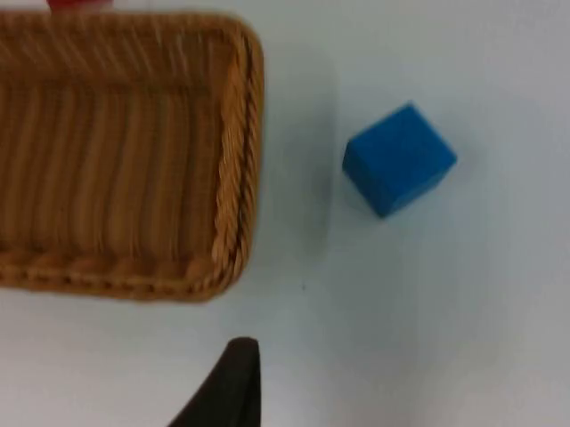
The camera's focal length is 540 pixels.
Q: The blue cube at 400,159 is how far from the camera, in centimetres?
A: 34.0 centimetres
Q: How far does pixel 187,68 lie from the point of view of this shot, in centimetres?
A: 38.5 centimetres
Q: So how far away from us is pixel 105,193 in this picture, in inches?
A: 14.8 inches
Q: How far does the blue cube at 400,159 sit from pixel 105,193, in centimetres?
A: 20.0 centimetres
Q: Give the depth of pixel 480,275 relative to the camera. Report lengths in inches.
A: 14.5 inches
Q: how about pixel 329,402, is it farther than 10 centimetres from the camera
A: Yes
